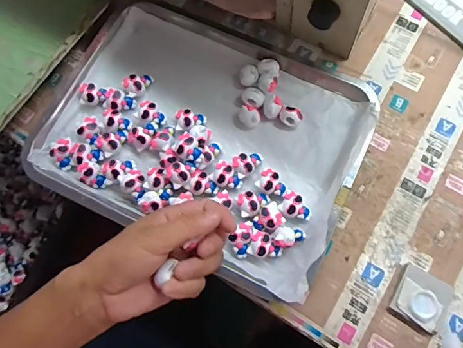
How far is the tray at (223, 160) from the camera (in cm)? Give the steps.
Edges: (49, 116), (324, 253)
True size ≈ 35.1 cm
Size in pixels = sqrt((324 - 49)^2 + (253 - 116)^2) = 307 px
Focal length ≈ 390 px
Distance = focal length * true size / size in pixels = 390 * 35.1 / 307 = 44.6 cm
